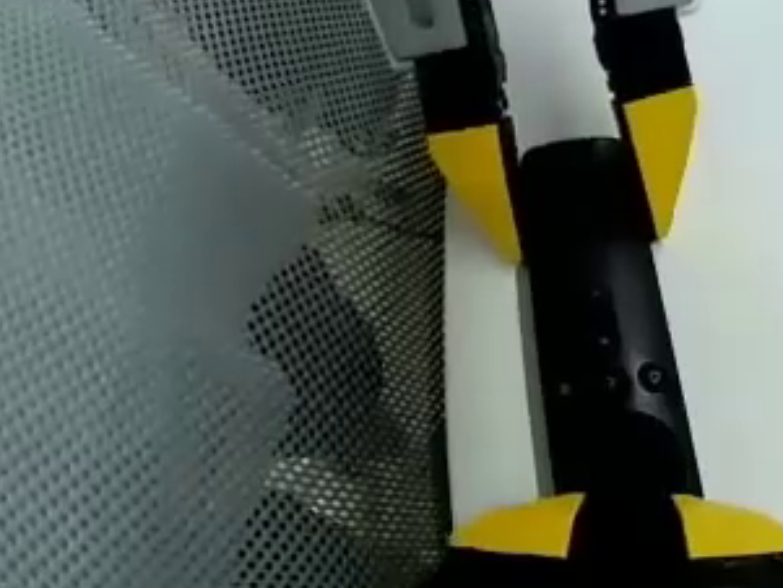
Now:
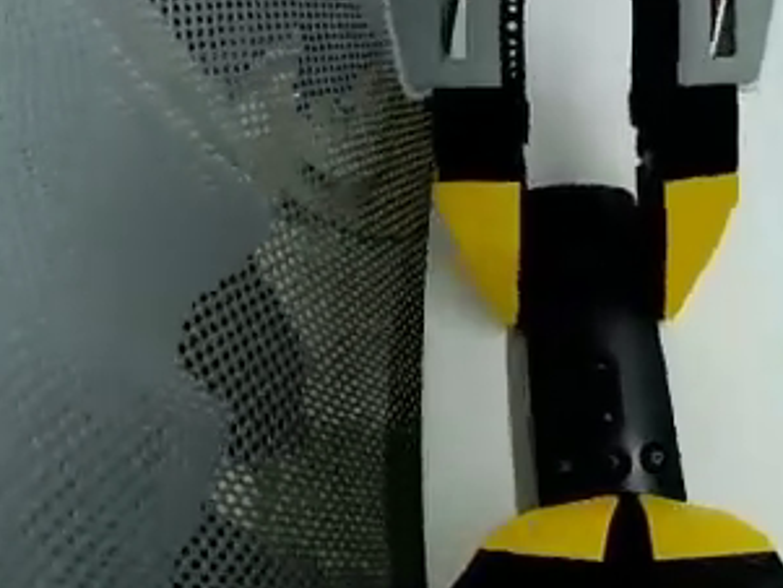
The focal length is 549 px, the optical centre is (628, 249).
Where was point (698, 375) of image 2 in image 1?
[697, 289]
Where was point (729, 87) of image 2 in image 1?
[667, 10]
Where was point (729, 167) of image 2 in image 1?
[682, 82]
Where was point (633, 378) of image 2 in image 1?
[628, 303]
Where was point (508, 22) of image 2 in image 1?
out of view
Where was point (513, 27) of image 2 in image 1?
out of view
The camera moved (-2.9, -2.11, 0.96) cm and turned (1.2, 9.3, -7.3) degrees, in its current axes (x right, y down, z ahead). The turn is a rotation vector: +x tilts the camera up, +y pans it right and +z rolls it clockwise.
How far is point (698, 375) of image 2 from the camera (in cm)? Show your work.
Match in image 1: (697, 289)
Lens distortion: small
Without the rotation = (697, 289) rotated by (-1.2, -9.3, 7.3) degrees = (601, 303)
Shift in x = 601 − 698 = -97 px
Pixels from centre = 601 − 628 = -27 px
Depth = (focal length × move right − pixels from centre × move ahead) / shift = (549 × (-2.9) − (-27) × 0.96) / (-97) = (-1592.1 − (-25.92)) / (-97) = -1566.18 / (-97) = 16.1 cm
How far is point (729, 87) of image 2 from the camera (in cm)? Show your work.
Match in image 1: (667, 10)
Lens distortion: too large to triangulate
Depth ≈ 13.0 cm
